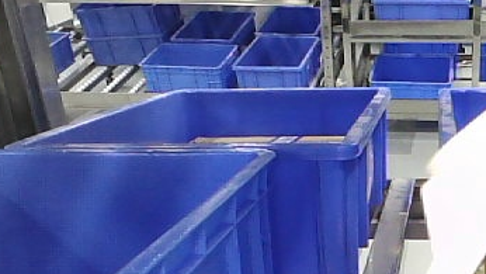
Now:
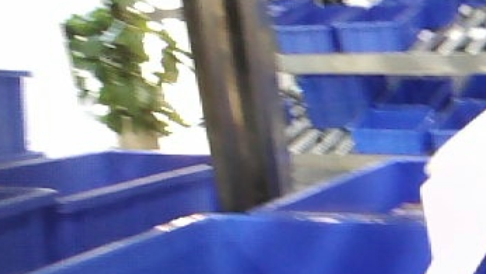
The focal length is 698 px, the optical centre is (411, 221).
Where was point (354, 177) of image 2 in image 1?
[133, 107]
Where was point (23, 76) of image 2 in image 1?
out of view
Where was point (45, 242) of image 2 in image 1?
out of view
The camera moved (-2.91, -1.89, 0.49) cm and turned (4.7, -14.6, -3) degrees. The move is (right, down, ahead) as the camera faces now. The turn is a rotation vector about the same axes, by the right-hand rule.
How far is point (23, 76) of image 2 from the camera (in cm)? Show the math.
Same point in image 1: out of view, so can't triangulate
Estimated depth ≈ 138.9 cm
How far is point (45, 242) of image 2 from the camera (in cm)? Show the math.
Same point in image 1: out of view, so can't triangulate
Estimated depth ≈ 80.6 cm
